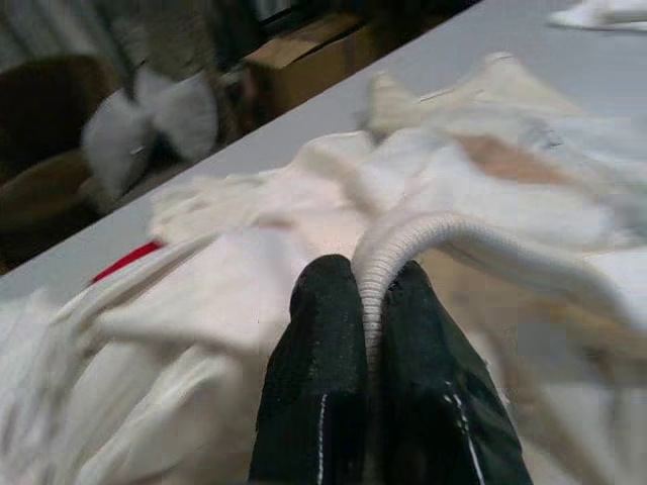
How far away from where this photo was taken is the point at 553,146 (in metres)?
0.28

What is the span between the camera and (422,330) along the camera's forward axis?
65 millimetres

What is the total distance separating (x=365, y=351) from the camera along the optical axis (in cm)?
6.5

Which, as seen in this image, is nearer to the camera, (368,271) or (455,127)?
(368,271)

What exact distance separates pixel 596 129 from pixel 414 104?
18.6cm

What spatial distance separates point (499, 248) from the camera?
0.281ft

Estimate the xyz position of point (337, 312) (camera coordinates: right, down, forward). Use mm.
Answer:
(2, 11, 68)

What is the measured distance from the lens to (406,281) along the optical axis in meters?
0.07

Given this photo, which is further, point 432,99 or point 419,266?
point 432,99

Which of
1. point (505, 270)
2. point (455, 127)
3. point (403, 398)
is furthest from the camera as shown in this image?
point (455, 127)

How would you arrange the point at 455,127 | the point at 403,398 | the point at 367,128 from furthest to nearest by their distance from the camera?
the point at 367,128 → the point at 455,127 → the point at 403,398

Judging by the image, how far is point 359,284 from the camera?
0.251 ft

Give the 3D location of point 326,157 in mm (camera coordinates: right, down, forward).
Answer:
(-1, -82, 391)

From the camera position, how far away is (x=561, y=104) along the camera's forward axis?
0.40 metres

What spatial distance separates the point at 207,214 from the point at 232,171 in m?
0.13

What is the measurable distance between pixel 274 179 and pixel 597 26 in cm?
45.9

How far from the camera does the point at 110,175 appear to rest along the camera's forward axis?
3.334ft

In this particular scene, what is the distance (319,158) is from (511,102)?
0.661 feet

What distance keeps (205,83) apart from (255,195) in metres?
0.85

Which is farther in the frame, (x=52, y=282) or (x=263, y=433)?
(x=52, y=282)

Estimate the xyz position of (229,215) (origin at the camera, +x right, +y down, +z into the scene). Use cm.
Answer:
(-8.2, -2.4, 34.7)

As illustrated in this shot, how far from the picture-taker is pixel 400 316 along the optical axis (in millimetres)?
69
